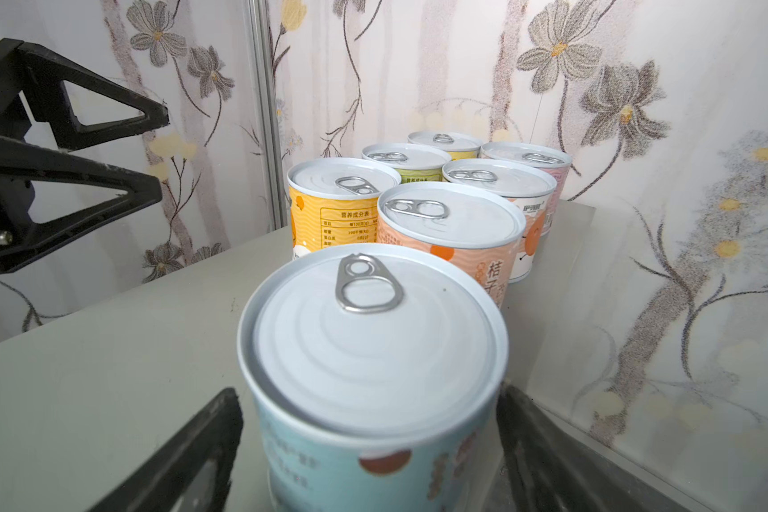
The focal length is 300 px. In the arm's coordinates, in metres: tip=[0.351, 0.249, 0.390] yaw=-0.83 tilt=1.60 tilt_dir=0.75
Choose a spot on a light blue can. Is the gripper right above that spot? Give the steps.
Light blue can: pixel (373, 340)
Going straight down, the gripper lands at: (364, 406)
Offset right in the image ≈ 0.001 m
Offset up in the image ≈ -0.001 m
Image right, in the arm's axes = (cos(yaw), sin(yaw)) = (cos(-0.83), sin(-0.83)) = (0.675, -0.738)
Image up, in the arm's axes = (-sin(yaw), cos(yaw)) = (0.738, 0.675)
Move = offset right * image right + offset up * image up = 0.001 * (0.675, -0.738) + (-0.001) * (0.738, 0.675) = (0.000, -0.001) m
Target = tip + move = (0.351, 0.249) + (0.000, -0.001) = (0.351, 0.248) m
Length of the move = sqrt(0.000^2 + (-0.001)^2) = 0.001 m
Lined up (within 0.02 m)? 0.001 < 0.02, so yes
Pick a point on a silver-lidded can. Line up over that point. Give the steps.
Silver-lidded can: pixel (459, 145)
Going straight down, the gripper lands at: (364, 406)
Offset right in the image ≈ 0.090 m
Offset up in the image ≈ 0.238 m
Image right, in the arm's axes = (cos(yaw), sin(yaw)) = (cos(-0.83), sin(-0.83)) = (0.675, -0.738)
Image up, in the arm's axes = (-sin(yaw), cos(yaw)) = (0.738, 0.675)
Move = offset right * image right + offset up * image up = 0.090 * (0.675, -0.738) + 0.238 * (0.738, 0.675) = (0.236, 0.094) m
Target = tip + move = (0.351, 0.249) + (0.236, 0.094) = (0.587, 0.343) m
Length of the move = sqrt(0.236^2 + 0.094^2) = 0.254 m
Already lined up (within 0.02 m)? 0.254 >= 0.02, so no
